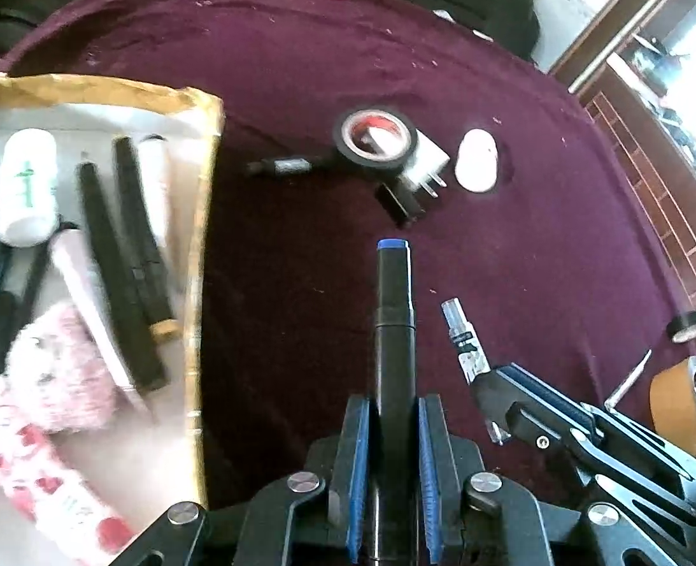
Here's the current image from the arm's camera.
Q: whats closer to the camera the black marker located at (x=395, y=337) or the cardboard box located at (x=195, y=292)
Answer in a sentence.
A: Of the black marker located at (x=395, y=337) and the cardboard box located at (x=195, y=292), the lower depth value goes to the black marker.
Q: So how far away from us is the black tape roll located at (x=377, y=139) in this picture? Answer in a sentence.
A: The distance from the camera to the black tape roll located at (x=377, y=139) is 269 millimeters.
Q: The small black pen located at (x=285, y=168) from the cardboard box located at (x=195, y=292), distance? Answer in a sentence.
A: The Euclidean distance from the small black pen located at (x=285, y=168) to the cardboard box located at (x=195, y=292) measures 130 millimeters.
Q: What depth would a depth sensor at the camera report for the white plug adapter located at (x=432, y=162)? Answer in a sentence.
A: The distance between the camera and the white plug adapter located at (x=432, y=162) comes out to 287 millimeters.
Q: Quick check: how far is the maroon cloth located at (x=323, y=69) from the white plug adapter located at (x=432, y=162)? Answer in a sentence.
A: A string stretched from the maroon cloth located at (x=323, y=69) to the white plug adapter located at (x=432, y=162) would measure 169 millimeters.
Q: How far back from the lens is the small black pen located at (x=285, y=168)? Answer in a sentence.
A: Relative to the camera, the small black pen located at (x=285, y=168) sits at a depth of 251 millimeters.
